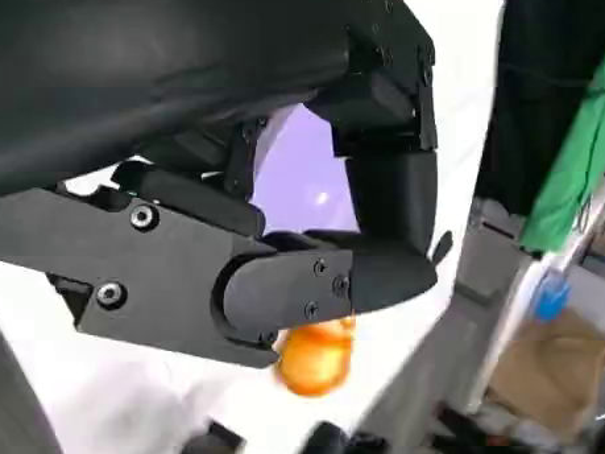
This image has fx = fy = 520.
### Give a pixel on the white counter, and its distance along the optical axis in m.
(x=102, y=399), 0.310 metres

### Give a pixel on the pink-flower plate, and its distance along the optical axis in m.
not in frame

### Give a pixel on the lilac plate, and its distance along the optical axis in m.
(x=305, y=180), 0.364 metres

